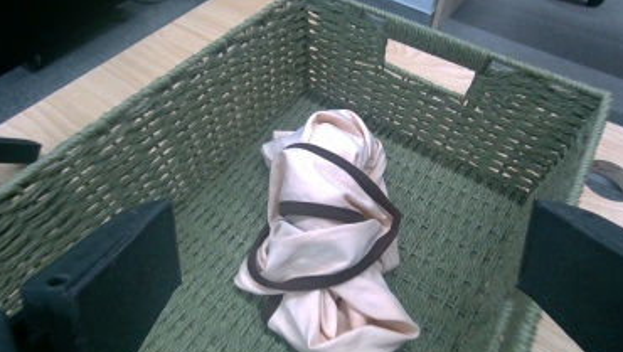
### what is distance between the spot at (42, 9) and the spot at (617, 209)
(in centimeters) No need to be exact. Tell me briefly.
The distance of the spot at (42, 9) from the spot at (617, 209) is about 163 cm.

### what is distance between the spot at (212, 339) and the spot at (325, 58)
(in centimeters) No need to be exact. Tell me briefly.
The distance of the spot at (212, 339) from the spot at (325, 58) is about 27 cm.

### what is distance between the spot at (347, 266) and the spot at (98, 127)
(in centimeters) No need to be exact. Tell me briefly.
The distance of the spot at (347, 266) from the spot at (98, 127) is about 18 cm.

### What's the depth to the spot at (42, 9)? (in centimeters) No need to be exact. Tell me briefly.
From where the picture was taken, the spot at (42, 9) is about 126 cm away.

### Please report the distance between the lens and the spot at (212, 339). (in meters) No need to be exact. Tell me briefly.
In this image, the depth of the spot at (212, 339) is roughly 0.26 m.

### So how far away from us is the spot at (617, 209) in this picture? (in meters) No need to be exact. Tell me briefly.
From the lens, the spot at (617, 209) is about 0.32 m away.

